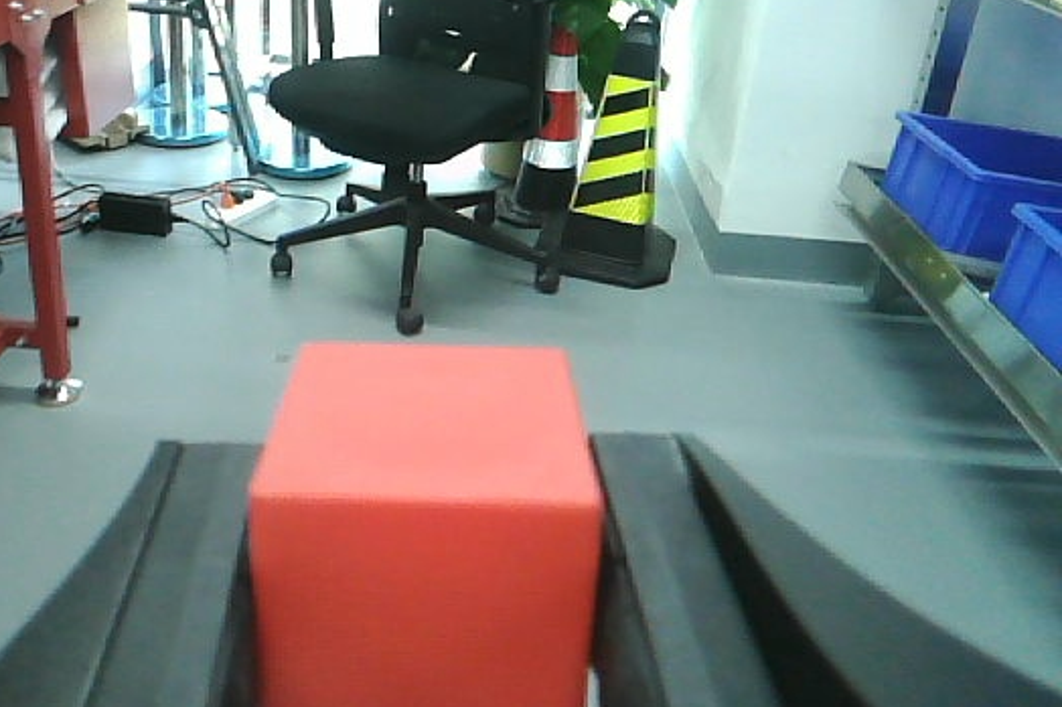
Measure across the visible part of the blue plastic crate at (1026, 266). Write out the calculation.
Actual size ≈ 19.3 cm
Opposite edges: (1026, 205), (1026, 335)
Apparent size = 335 - 205 = 130 px
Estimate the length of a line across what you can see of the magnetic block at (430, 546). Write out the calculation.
Actual size ≈ 3.1 cm
Opposite edges: (250, 546), (598, 546)
Apparent size = 598 - 250 = 348 px
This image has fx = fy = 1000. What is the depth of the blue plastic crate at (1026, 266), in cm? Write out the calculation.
Depth = focal length · actual size / apparent size = 1000 · 19.3 / 130 = 148.5 cm
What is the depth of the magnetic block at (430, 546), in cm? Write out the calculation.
Depth = focal length · actual size / apparent size = 1000 · 3.1 / 348 = 8.9 cm
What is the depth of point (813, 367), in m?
2.05
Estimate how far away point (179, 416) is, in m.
1.81
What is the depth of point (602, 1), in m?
2.54
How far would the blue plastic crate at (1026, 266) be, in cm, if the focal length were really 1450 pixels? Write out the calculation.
Depth = focal length · actual size / apparent size = 1450 · 19.3 / 130 = 215.3 cm
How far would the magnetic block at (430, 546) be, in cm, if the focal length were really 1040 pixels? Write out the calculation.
Depth = focal length · actual size / apparent size = 1040 · 3.1 / 348 = 9.3 cm
